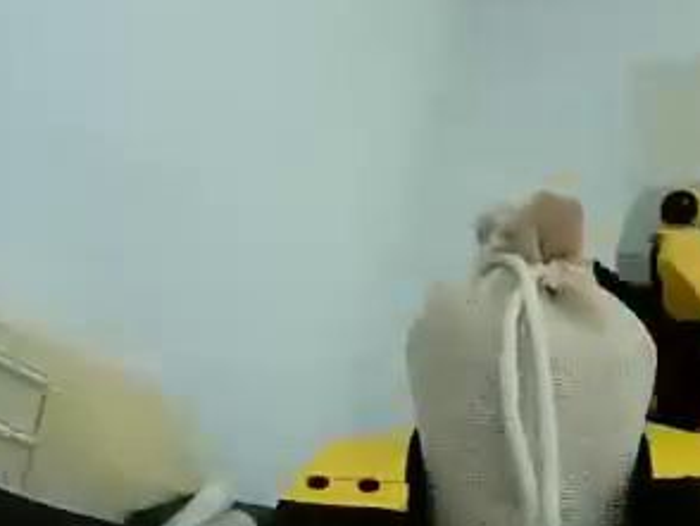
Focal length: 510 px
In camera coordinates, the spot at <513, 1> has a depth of 110.6 centimetres.
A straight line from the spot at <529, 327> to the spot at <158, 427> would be 65.1 centimetres long.
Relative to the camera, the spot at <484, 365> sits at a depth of 9.0 centimetres.
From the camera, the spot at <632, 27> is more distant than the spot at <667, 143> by 13.5 centimetres.
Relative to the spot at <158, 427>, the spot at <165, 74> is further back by 10.0 centimetres.
